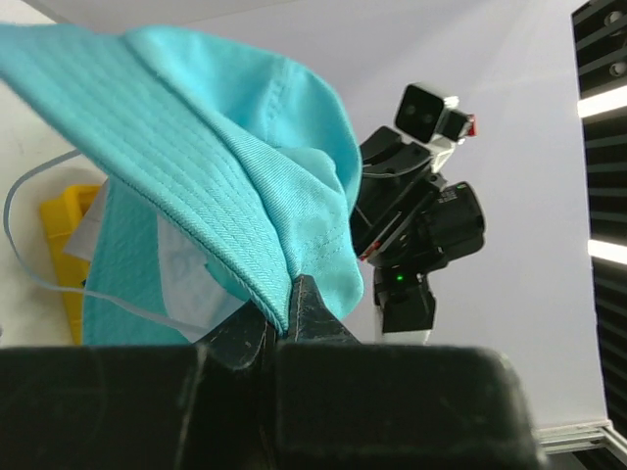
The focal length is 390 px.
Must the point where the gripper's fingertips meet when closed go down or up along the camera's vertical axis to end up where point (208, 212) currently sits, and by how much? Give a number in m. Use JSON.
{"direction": "up", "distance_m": 0.024}

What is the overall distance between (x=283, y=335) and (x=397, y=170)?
227 mm

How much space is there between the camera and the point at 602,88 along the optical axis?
2777 millimetres

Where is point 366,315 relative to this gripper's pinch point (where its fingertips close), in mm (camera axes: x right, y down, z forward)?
(128, 139, 629)

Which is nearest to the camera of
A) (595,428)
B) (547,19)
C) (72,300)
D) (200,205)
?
(200,205)

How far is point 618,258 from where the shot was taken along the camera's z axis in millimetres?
2911

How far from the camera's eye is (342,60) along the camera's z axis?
0.818 metres

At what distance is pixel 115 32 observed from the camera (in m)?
0.796

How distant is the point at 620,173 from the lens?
2831mm

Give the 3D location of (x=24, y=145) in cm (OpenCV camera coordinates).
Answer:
(-39.1, -13.0, 52.8)

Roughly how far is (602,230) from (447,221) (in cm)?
356.6

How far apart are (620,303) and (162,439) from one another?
3.823 metres

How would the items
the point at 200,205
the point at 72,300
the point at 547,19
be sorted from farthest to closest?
the point at 547,19, the point at 72,300, the point at 200,205

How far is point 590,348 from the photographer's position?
884mm

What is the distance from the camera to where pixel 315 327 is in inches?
3.54

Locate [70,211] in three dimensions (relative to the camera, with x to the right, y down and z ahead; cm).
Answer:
(-32.5, -3.8, 52.5)

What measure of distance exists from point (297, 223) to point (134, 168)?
58mm

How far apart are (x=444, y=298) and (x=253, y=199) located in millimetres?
837

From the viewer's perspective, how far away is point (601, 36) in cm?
266.3

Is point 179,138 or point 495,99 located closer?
point 179,138

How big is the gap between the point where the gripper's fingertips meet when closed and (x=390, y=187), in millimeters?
173

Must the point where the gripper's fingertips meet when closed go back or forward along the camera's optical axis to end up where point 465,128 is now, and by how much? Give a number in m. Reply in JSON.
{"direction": "forward", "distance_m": 0.178}

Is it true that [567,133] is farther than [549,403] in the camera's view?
No

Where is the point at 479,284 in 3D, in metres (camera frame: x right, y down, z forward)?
(0.394, 0.104, 0.871)

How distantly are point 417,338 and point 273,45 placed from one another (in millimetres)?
684

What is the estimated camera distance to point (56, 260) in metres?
0.540
